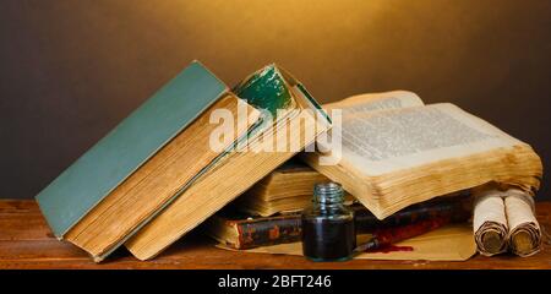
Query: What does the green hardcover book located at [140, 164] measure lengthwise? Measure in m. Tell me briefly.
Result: I make the green hardcover book located at [140, 164] about 0.20 meters.
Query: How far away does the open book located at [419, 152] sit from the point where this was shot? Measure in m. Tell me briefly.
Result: Close to 1.34 meters.
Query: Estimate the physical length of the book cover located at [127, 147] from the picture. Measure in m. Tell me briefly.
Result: About 0.20 meters, I think.
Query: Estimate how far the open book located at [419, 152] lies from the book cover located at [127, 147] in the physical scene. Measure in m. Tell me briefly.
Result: They're about 0.27 meters apart.
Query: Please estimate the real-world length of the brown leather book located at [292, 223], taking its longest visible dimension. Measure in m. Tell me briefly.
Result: Best guess, 0.24 meters.
